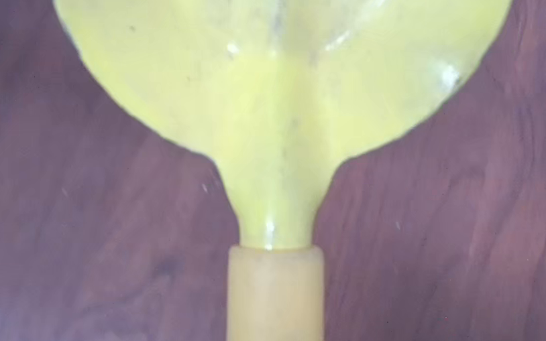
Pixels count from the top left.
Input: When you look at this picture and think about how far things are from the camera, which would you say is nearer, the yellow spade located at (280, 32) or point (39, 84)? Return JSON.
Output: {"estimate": "yellow spade located at (280, 32)"}
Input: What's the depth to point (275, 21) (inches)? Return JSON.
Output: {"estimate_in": 3.7}
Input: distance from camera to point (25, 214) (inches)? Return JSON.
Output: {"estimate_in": 7.2}
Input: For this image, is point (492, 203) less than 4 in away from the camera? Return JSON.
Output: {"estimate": false}
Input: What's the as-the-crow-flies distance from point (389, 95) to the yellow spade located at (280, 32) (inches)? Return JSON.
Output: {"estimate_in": 0.9}
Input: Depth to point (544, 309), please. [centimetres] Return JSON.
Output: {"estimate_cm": 17.1}
